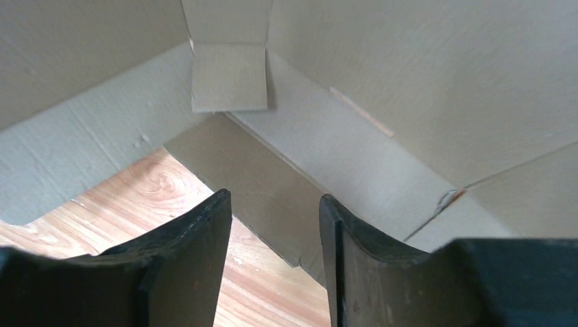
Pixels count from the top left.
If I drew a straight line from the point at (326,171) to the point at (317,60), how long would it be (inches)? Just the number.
3.2
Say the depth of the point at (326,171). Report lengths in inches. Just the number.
8.7
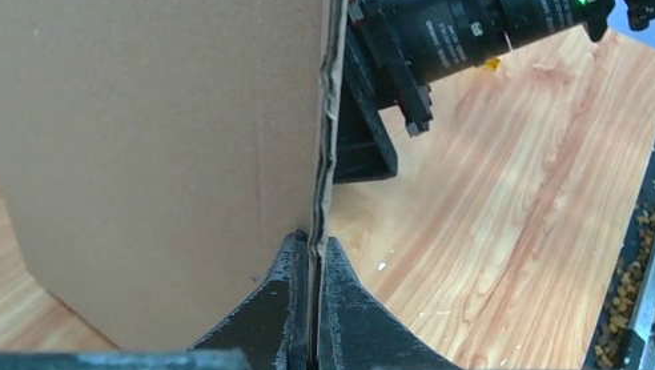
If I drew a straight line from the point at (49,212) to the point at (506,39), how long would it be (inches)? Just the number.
9.7
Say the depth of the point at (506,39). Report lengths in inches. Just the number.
12.2
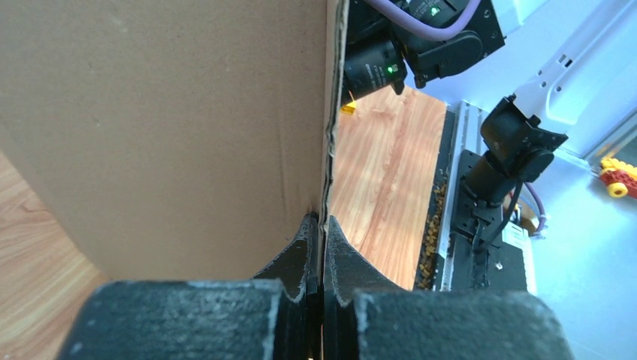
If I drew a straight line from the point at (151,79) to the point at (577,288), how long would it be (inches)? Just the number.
20.7
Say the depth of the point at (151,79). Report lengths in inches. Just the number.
5.1
